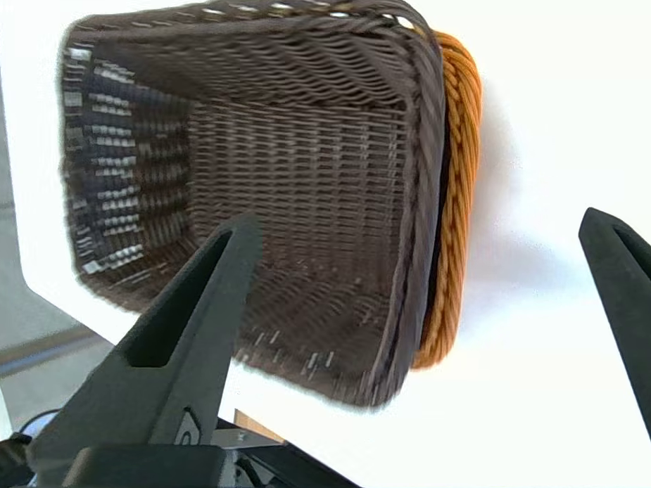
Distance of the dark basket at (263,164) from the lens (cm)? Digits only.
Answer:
39.9
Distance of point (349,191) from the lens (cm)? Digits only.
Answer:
35.2
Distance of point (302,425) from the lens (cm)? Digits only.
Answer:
47.0
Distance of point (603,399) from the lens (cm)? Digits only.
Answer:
28.8
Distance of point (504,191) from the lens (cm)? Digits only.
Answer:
30.5
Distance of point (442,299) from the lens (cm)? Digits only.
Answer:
27.7
